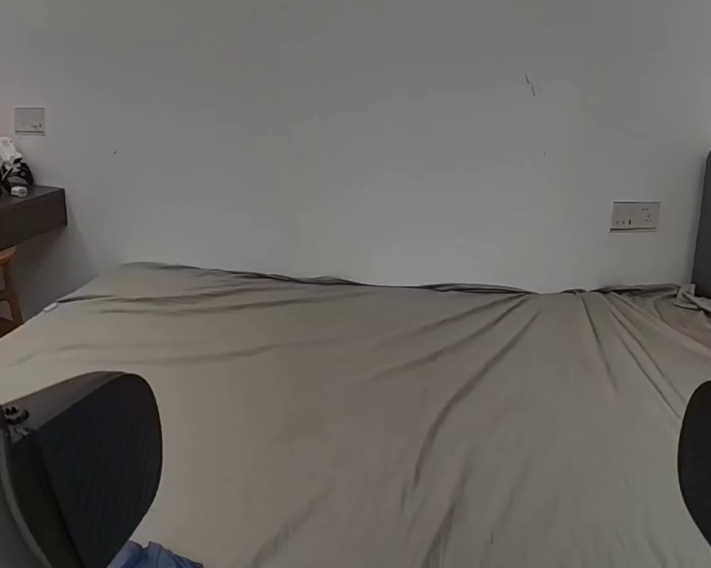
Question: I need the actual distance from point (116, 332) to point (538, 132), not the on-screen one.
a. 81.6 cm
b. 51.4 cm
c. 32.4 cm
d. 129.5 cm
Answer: d.

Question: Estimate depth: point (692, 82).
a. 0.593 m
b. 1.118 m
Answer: b.

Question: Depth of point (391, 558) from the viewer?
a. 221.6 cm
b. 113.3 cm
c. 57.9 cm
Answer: c.

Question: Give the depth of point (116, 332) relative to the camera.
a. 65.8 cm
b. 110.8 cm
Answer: b.

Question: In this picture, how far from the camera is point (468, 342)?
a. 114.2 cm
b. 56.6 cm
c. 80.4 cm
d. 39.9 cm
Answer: a.

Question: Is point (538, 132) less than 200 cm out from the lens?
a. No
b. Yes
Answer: b.

